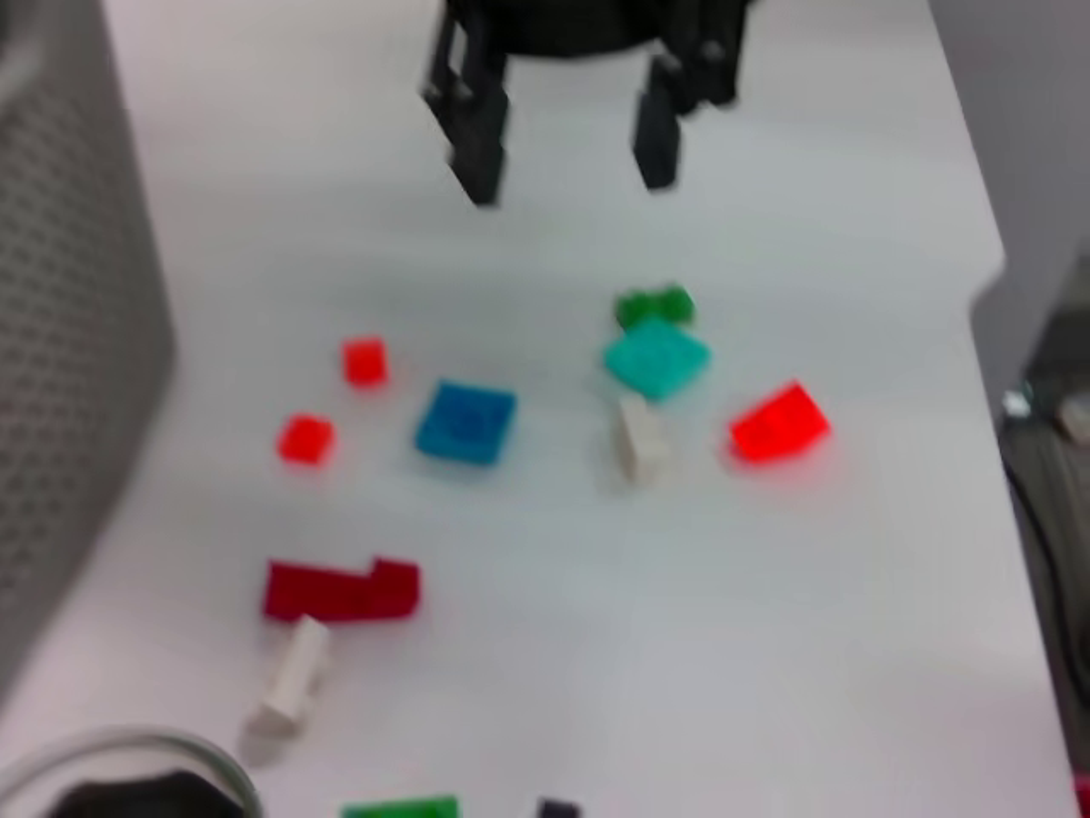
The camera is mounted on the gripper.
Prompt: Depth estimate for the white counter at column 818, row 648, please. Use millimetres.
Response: 329 mm

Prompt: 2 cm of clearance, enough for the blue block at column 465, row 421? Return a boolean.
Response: false

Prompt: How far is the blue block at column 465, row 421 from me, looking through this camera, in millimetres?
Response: 389 mm

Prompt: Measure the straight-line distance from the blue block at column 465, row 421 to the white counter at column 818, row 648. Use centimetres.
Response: 14.8 cm

